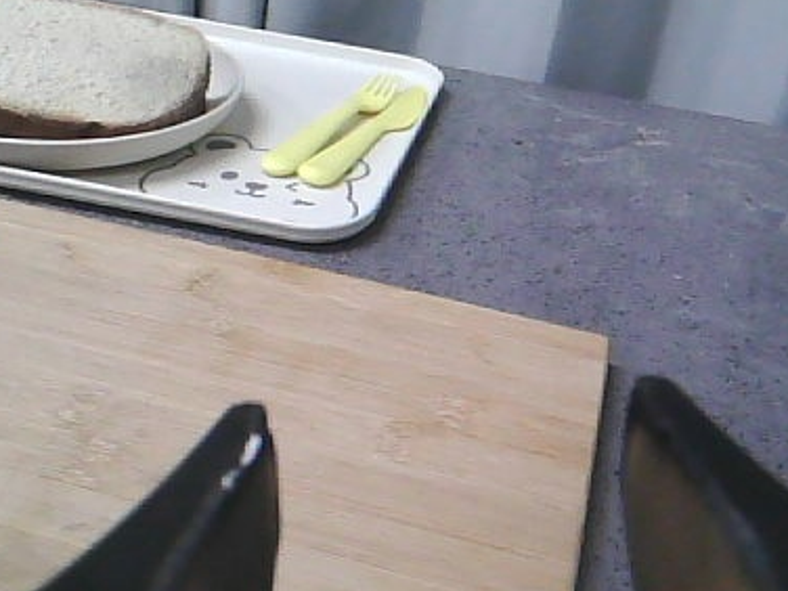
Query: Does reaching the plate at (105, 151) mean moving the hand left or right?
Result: Left.
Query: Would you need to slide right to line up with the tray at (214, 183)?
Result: No.
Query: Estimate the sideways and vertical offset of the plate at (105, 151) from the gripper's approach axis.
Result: Left by 17.3 cm; down by 9.6 cm.
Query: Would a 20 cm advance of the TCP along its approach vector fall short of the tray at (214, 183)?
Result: Yes.
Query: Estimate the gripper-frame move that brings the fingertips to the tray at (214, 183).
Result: Left by 12.4 cm; down by 11.8 cm; forward by 41.0 cm.
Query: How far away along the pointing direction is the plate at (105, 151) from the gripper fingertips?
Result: 39.4 cm.
